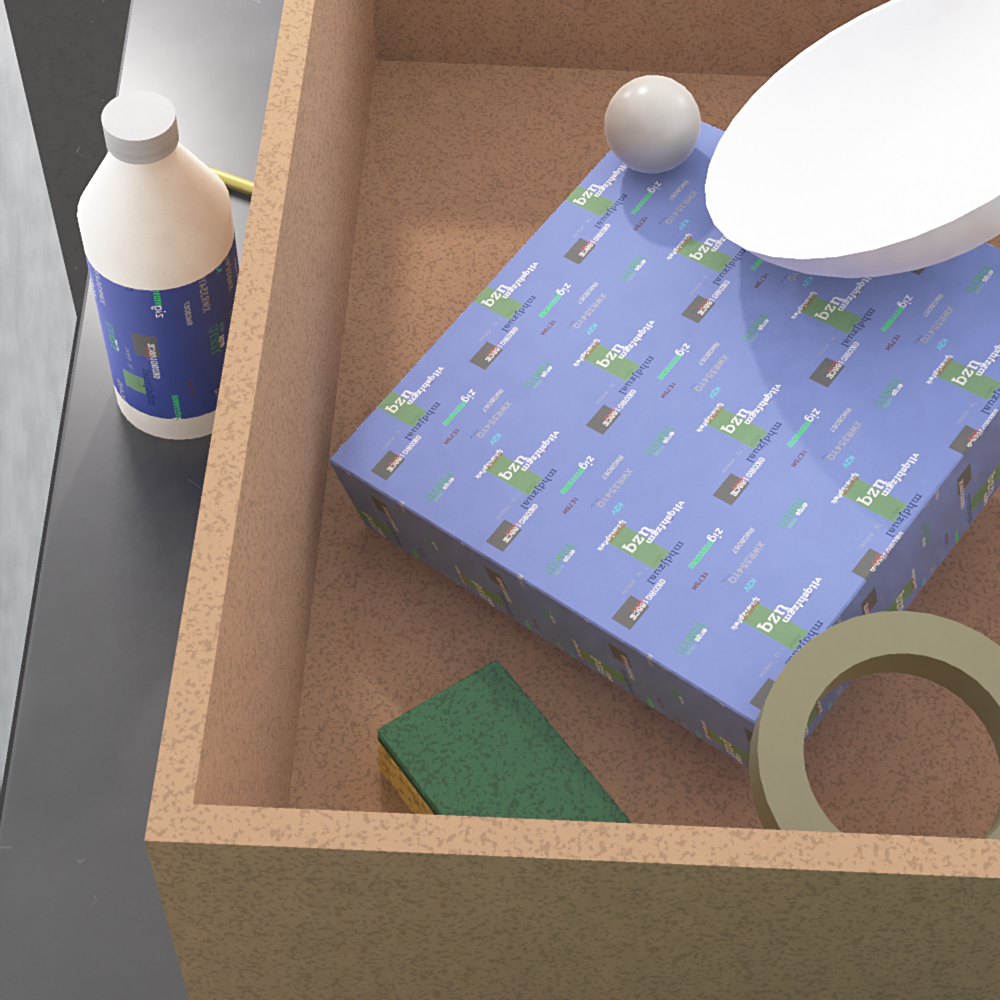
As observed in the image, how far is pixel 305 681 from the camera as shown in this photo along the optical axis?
31.51 inches

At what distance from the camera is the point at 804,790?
658mm

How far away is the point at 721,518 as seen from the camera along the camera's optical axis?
29.23 inches

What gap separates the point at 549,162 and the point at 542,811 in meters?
0.401

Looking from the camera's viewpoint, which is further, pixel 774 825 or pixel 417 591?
pixel 417 591

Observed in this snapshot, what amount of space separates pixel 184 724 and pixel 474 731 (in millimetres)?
231

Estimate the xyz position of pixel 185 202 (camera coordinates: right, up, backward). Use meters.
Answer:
(-0.131, 0.124, -0.784)

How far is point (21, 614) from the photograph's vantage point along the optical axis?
1701 millimetres

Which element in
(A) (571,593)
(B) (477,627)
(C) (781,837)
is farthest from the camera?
(B) (477,627)

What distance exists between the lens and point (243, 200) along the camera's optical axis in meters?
0.979

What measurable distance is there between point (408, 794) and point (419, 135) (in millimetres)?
403

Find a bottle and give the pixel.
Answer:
(160,268)

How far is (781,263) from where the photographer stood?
2.425 feet

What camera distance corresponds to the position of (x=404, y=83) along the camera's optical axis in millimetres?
1032

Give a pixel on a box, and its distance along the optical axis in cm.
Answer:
(689, 444), 76.5 cm

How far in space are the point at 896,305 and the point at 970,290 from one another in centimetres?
3.0

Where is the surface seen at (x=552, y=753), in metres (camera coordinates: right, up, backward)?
(0.021, -0.101, -0.747)

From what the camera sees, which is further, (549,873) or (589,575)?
(589,575)

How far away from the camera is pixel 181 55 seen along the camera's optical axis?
1.047 metres
